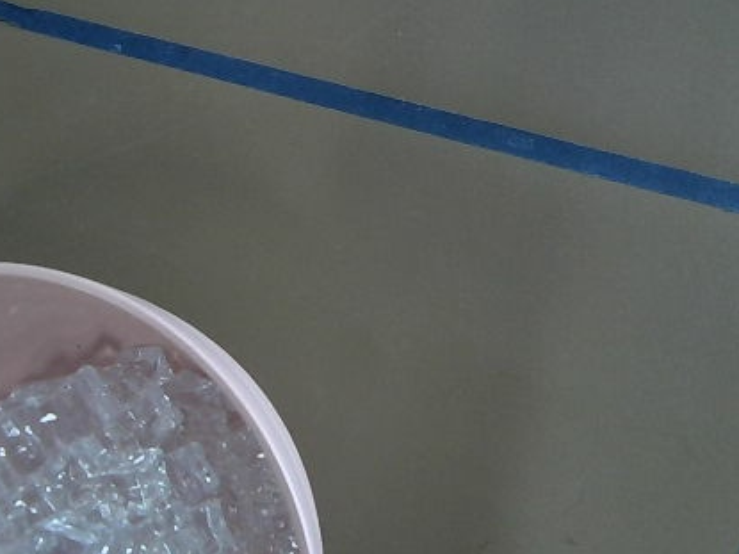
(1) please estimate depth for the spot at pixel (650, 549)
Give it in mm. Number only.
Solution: 306
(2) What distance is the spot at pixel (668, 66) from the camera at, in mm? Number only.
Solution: 299
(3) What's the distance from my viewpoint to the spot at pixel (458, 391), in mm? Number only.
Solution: 316
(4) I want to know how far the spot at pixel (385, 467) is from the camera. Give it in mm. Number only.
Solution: 322
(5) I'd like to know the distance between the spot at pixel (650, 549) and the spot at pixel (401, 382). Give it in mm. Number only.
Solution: 109
